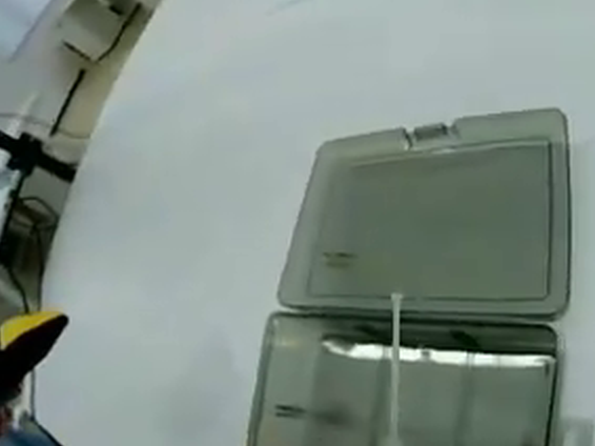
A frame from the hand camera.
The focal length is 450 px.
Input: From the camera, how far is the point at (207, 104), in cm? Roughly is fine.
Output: 51 cm
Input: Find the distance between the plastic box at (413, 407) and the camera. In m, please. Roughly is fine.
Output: 0.22 m
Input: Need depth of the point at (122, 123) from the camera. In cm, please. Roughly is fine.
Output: 69 cm
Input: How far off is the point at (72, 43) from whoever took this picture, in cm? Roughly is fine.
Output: 406 cm
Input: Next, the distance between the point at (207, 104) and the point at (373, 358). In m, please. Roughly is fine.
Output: 0.37 m
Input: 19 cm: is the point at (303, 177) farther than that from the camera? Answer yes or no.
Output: Yes
